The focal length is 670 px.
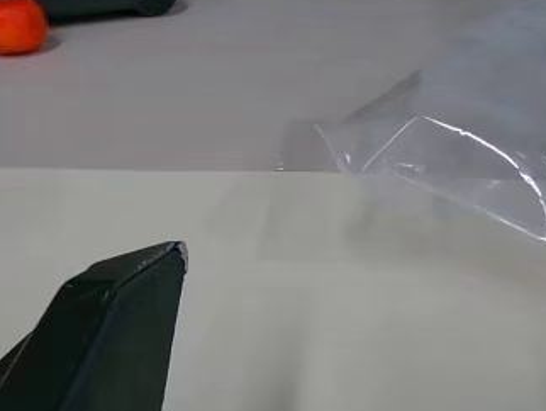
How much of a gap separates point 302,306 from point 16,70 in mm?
298

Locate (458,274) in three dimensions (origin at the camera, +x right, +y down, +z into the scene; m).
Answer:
(0.060, 0.022, 0.212)

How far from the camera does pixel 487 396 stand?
17.1cm

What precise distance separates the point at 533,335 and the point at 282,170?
0.439 feet

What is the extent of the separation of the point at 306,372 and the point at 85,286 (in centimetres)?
11.4

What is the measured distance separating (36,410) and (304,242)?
0.584 ft

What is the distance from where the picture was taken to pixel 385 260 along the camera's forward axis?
0.224m

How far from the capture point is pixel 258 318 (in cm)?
20.6

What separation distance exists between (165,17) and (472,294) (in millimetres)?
388

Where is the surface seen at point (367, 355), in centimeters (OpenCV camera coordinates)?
(2.7, 4.3, 18.8)

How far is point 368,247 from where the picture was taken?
0.232 m

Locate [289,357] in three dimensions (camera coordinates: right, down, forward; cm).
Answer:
(0.5, 4.3, 19.0)

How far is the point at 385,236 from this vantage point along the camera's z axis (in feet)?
0.770

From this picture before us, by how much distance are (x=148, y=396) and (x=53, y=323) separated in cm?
1.9

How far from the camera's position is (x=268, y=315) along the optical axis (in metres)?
0.206

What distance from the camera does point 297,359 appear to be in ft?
0.619

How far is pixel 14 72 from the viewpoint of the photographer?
427 mm

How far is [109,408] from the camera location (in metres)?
0.073

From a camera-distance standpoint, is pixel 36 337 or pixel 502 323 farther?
pixel 502 323
